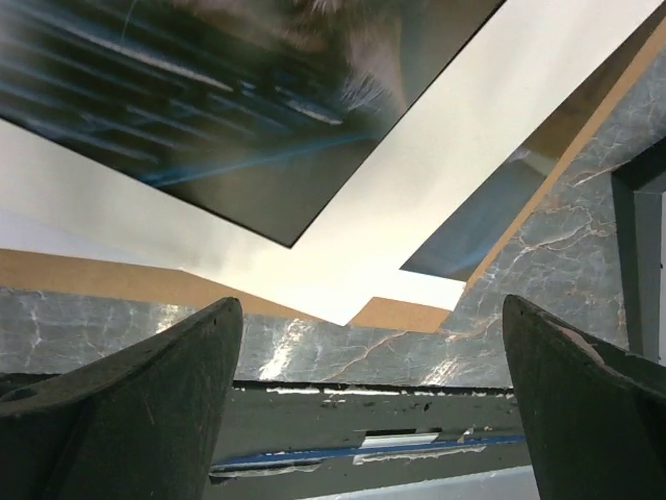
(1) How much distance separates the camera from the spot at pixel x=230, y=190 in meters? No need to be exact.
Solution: 0.15 meters
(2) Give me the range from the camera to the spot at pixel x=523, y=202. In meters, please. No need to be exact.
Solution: 0.19 meters
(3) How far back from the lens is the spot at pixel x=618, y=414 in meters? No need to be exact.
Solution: 0.07 meters
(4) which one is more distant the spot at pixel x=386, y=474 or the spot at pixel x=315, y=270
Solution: The spot at pixel x=386, y=474
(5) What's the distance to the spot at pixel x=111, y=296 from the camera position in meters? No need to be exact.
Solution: 0.16 meters
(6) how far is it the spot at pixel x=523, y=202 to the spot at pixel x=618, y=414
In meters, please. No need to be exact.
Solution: 0.13 meters
